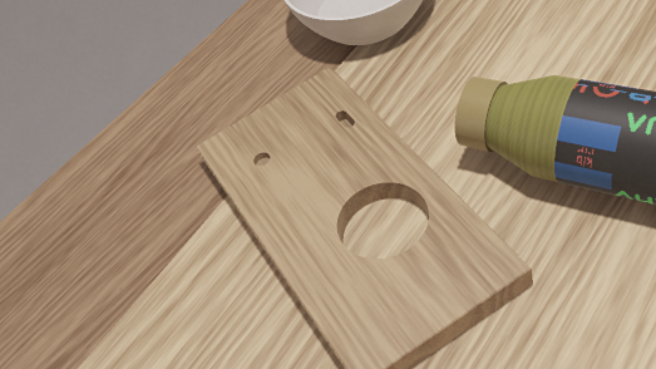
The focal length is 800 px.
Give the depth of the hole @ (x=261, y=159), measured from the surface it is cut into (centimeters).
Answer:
0.4
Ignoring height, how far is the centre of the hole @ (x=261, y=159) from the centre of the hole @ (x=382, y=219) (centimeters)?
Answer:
7.0
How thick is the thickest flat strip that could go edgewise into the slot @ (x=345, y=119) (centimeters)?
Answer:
0.6
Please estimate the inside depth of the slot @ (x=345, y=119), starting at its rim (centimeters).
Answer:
0.6
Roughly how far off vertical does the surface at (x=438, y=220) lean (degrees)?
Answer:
90
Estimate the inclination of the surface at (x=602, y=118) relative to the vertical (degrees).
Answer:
69
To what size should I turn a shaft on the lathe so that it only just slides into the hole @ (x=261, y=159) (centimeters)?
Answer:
0.8
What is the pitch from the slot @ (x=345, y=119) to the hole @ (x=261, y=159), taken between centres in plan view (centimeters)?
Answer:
4.3
